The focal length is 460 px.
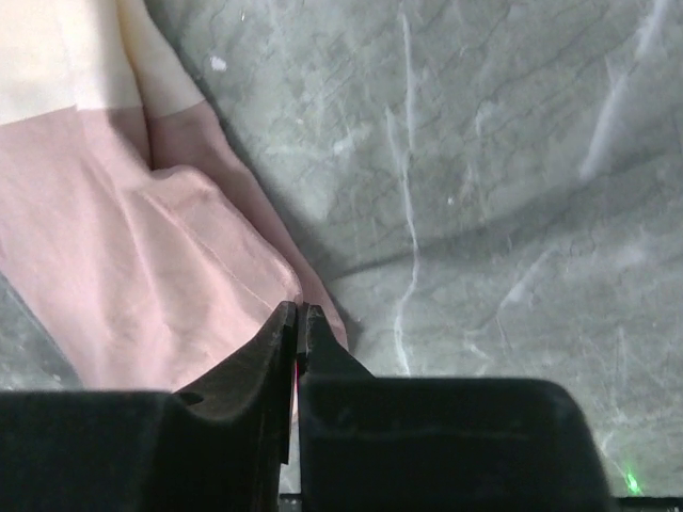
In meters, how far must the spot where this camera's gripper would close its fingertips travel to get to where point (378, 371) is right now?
0.052

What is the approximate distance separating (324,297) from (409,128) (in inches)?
2.75

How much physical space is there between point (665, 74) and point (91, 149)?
0.162 metres

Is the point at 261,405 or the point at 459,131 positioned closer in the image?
the point at 261,405

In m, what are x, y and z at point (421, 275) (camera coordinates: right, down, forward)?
(0.025, 0.006, 0.148)

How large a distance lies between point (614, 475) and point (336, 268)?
0.132m

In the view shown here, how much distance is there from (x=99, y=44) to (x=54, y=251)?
0.342ft

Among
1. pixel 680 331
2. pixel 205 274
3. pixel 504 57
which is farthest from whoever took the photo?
pixel 205 274

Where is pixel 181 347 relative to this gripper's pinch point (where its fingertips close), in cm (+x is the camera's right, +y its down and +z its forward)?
(-5.9, 2.3, 5.4)

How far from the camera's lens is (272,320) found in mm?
125

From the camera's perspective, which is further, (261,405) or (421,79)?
(421,79)

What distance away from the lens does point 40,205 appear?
0.579 ft

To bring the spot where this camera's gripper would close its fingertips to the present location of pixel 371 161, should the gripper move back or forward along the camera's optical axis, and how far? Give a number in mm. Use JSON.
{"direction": "back", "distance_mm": 21}

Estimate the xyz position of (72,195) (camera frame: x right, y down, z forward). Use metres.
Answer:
(-0.102, -0.023, 0.169)

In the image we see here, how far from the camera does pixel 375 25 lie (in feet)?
0.347

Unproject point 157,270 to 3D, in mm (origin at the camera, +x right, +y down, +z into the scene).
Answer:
(-70, 5, 171)

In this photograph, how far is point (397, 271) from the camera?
5.88 inches

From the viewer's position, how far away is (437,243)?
0.138 metres

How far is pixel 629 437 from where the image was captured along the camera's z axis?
0.537ft

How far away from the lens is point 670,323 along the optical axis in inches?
5.15

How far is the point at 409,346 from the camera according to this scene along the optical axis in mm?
169

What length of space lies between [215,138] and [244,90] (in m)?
0.019

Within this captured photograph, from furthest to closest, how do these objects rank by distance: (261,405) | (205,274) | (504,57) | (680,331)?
1. (205,274)
2. (680,331)
3. (504,57)
4. (261,405)

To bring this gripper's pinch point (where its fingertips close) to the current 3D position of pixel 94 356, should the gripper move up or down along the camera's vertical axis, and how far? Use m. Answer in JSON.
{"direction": "down", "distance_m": 0.034}

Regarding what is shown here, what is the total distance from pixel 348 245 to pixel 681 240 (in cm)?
8.7

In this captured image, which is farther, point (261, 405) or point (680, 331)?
point (680, 331)

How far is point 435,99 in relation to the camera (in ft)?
0.368
